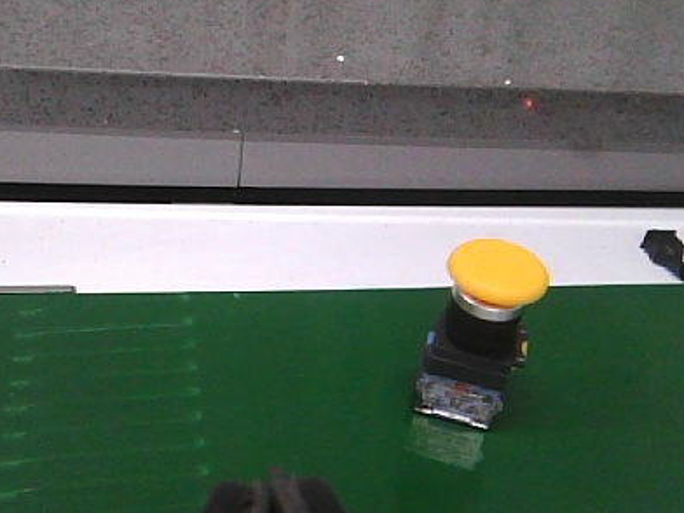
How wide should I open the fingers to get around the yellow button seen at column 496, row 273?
My estimate is 37 millimeters.

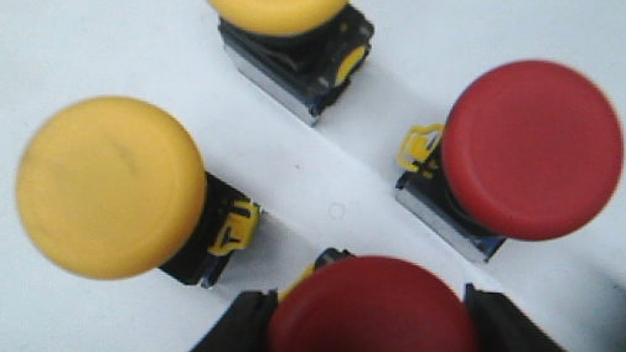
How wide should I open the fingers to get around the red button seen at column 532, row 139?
My estimate is 38 millimeters.

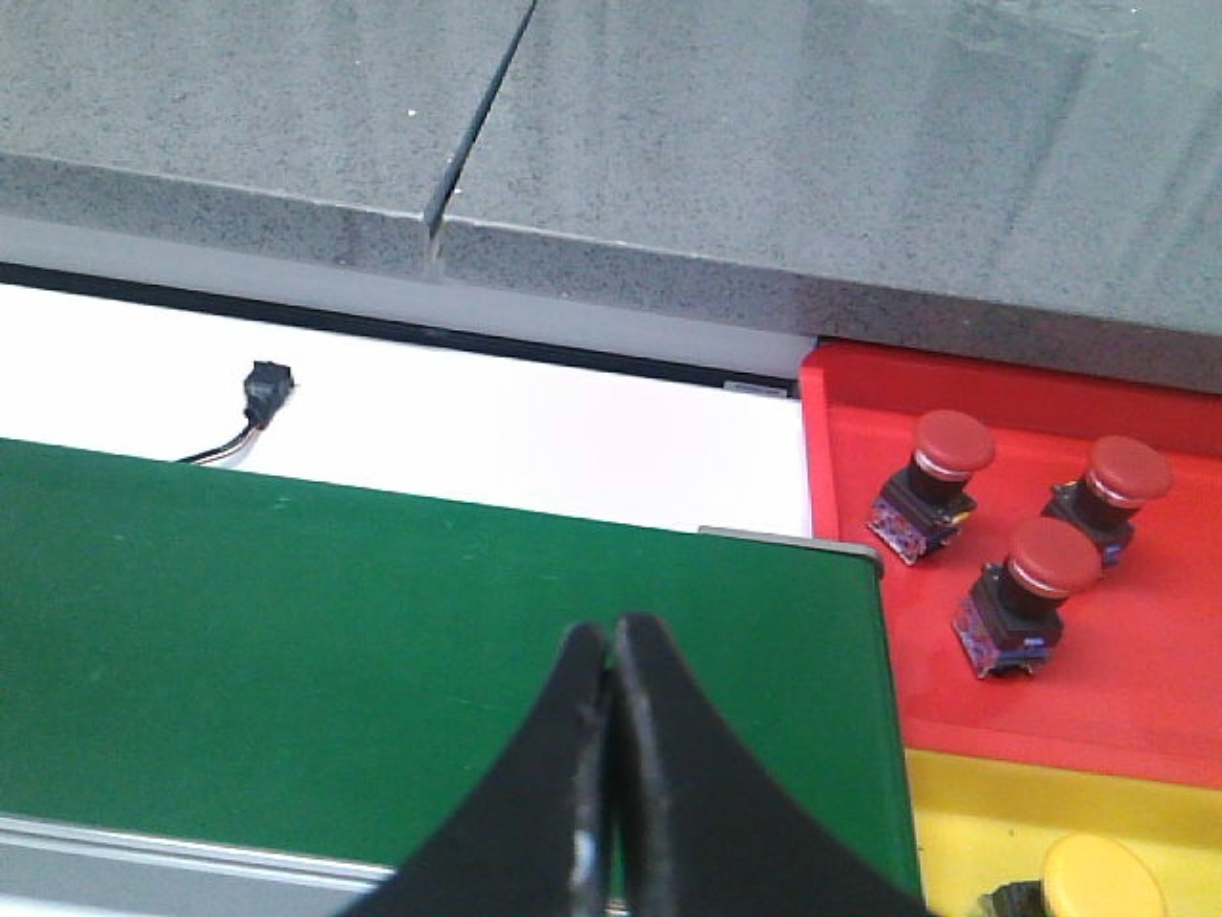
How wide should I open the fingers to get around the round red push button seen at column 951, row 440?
My estimate is 34 millimeters.

